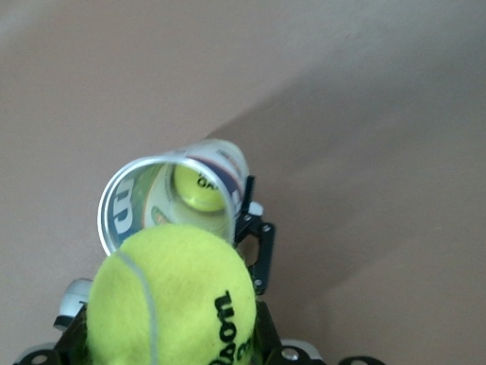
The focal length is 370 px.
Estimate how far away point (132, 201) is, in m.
0.23
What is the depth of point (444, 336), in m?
0.38
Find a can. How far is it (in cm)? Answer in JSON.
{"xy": [141, 199], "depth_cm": 24.1}
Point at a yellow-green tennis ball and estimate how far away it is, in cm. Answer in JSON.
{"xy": [172, 303], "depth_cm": 12.2}
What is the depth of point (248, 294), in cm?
13.4
